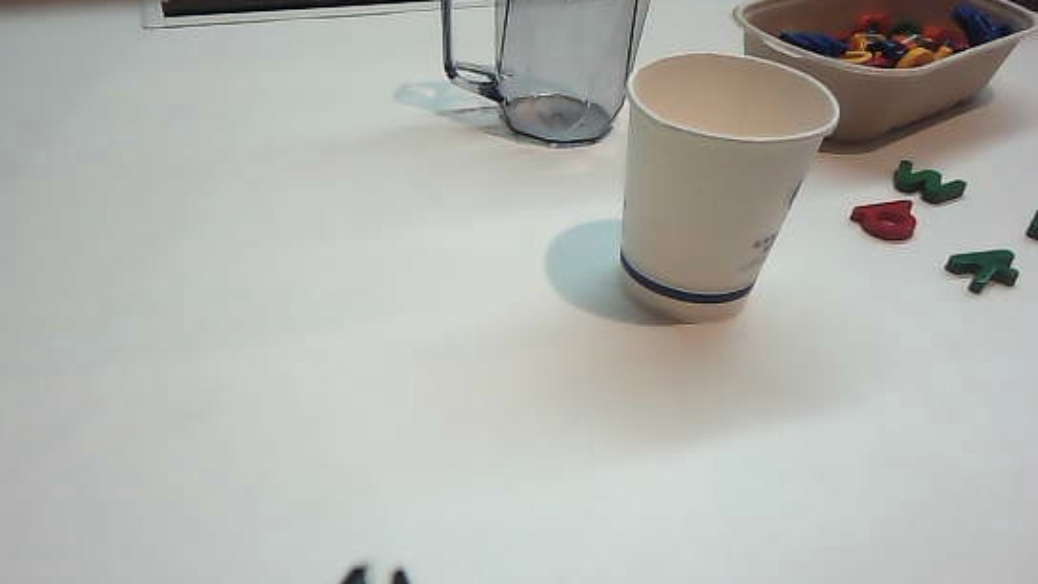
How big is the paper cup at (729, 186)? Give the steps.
True span ≈ 10.1 cm
Opposite edges: (723, 317), (735, 56)
Span in the image = √((735 - 723)² + (317 - 56)²) = 261 px
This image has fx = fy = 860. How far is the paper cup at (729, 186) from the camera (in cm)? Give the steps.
Distance from the camera = focal length · true span / span in the image = 860 · 10.1 / 261 = 33.3 cm
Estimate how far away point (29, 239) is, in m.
0.36
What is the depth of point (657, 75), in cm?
33.1
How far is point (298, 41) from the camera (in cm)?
55.3
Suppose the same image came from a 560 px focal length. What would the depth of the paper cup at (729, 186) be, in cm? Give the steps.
Distance from the camera = focal length · true span / span in the image = 560 · 10.1 / 261 = 21.7 cm
